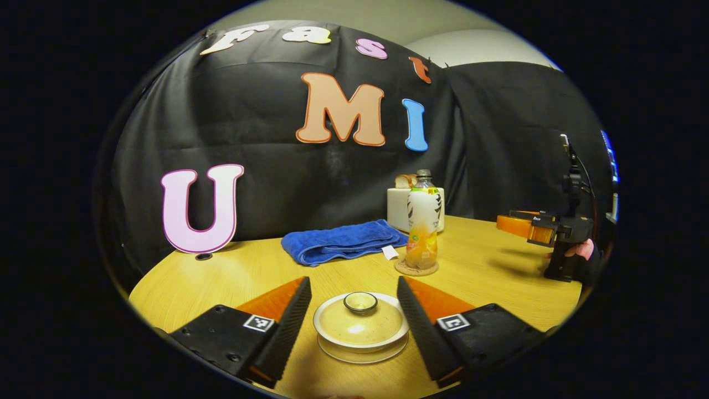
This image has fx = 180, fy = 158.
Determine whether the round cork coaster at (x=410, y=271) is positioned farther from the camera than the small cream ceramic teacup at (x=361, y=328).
Yep

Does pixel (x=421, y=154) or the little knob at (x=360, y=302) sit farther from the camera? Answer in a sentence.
Of pixel (x=421, y=154) and the little knob at (x=360, y=302), the camera is farther from pixel (x=421, y=154).

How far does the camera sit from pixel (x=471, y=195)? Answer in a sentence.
The range from the camera to pixel (x=471, y=195) is 111.1 cm.

